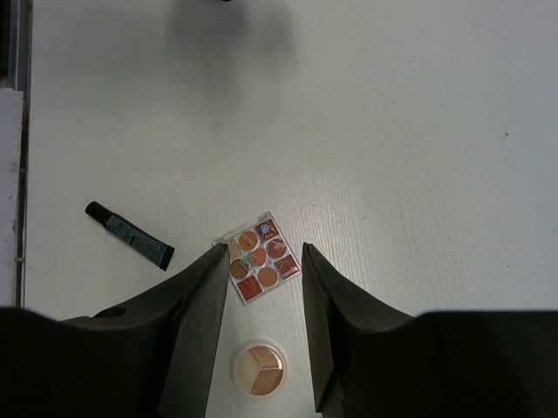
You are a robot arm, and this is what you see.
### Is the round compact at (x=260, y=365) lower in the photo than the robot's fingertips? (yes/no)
Yes

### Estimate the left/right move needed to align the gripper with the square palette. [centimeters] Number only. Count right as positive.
-0.9

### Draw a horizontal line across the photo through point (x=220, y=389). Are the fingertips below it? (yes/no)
No

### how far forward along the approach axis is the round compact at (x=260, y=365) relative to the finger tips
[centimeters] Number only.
0.6

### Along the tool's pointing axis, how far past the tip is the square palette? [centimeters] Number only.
9.6

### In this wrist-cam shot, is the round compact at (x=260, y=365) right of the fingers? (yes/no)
No

